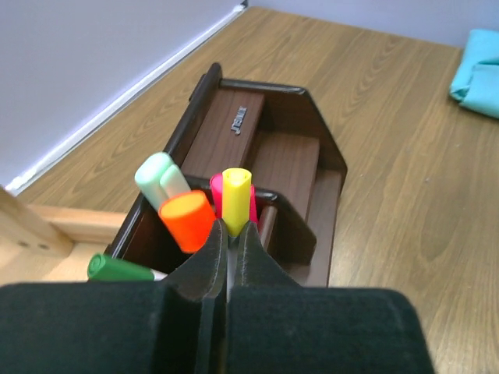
1. Of two statements, 'the green-capped marker at 104,268 is left of the centre' and 'the green-capped marker at 104,268 is right of the centre', which is true, the first or the second?
the first
2. If arms enter from the left and right edges of the photo and the nearer arm always does the grasp, should the right arm take the green-capped marker at 104,268?
no
